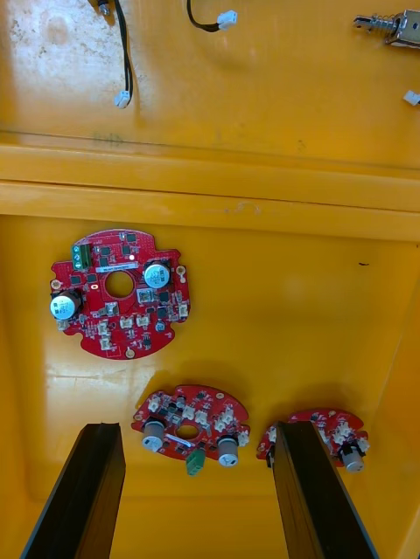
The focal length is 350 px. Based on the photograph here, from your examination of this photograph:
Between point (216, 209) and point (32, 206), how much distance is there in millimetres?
84

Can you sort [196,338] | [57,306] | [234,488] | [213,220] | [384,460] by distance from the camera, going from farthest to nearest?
[234,488], [384,460], [196,338], [57,306], [213,220]

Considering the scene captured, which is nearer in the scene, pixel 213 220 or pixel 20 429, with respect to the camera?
pixel 213 220

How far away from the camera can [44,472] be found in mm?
298

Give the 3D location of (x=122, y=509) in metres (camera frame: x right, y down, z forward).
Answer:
(-0.071, 0.216, 0.307)

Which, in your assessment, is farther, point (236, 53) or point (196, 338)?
point (196, 338)

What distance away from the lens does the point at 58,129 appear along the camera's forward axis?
0.204 metres

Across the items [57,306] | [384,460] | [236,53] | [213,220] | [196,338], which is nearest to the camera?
[213,220]

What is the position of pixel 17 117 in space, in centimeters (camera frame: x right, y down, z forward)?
(-10.8, -9.1, 20.0)

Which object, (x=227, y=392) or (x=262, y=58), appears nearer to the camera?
(x=262, y=58)

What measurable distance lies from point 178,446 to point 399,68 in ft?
1.043

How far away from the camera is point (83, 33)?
0.188 m

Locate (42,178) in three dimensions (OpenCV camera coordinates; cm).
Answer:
(-7.1, -4.1, 15.2)

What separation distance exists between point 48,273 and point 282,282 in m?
0.164

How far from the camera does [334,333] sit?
0.267m

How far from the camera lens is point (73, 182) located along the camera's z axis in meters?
0.153

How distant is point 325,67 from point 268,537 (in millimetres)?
369

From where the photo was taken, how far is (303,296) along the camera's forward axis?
25.4 centimetres

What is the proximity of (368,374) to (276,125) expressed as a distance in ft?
0.695

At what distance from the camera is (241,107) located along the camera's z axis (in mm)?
207

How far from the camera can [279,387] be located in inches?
11.10

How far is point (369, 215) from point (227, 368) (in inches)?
6.29

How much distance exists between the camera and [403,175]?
21.1 cm
